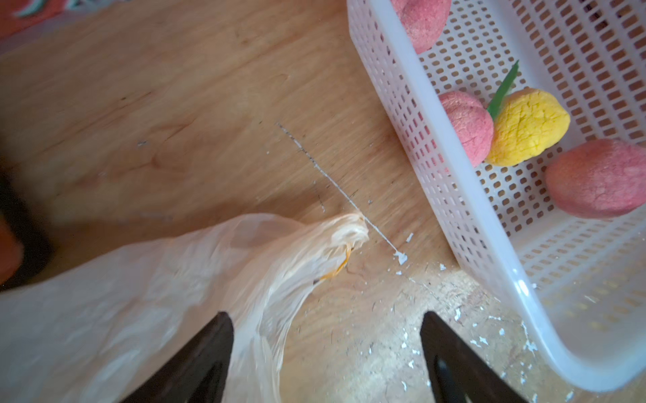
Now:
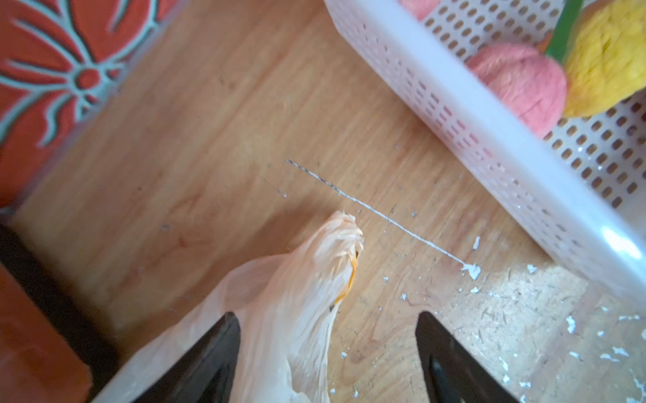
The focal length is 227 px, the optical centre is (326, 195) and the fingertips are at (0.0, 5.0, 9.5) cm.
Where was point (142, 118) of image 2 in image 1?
[147, 35]
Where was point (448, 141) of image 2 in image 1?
[411, 153]
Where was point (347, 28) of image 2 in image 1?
[359, 35]
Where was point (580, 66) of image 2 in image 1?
[505, 127]
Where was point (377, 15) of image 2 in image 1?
[390, 35]
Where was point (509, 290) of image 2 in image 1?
[423, 279]
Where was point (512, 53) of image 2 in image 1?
[467, 100]
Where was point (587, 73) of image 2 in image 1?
[507, 133]
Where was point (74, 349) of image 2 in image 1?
[8, 225]
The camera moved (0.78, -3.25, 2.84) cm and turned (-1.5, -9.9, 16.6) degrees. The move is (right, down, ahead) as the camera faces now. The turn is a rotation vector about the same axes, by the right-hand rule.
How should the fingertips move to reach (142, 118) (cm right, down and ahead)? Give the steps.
Same point in image 1: (147, 35)
Lens distortion: small, but non-square pixels can throw off triangulation
Depth by eye ≈ 22.2 cm
Right of the camera ≈ -18.1 cm
Down from the camera ≈ -7.0 cm
From the fingertips = (right, down, depth) − fingertips = (-18.1, -7.0, 22.2) − (0.0, 5.0, 9.5) = (-18.1, -12.0, 12.7) cm
If I closed now, would that point be between the fingertips? no
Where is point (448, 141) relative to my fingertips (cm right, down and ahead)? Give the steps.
Same point in image 1: (411, 153)
Lens distortion: small
With the camera's turn undone = (411, 153) rotated by (1.5, 9.9, -16.6) degrees = (441, 113)
Parallax in y = 113 − 141 = -28 px
Pixels from centre = 113 − 195 = -82 px
Depth = (focal length × move down − pixels from centre × move ahead) ÷ parallax = (227 × (-3.25) − (-82) × 2.84) ÷ (-28) = (-737.75 − (-232.88)) ÷ (-28) = -504.87 ÷ (-28) = 18.0 cm
Right of the camera ≈ 9.7 cm
Down from the camera ≈ -4.0 cm
From the fingertips = (right, down, depth) − fingertips = (9.7, -4.0, 18.0) − (0.0, 5.0, 9.5) = (9.7, -9.0, 8.5) cm
If I closed now, would that point be between the fingertips? no
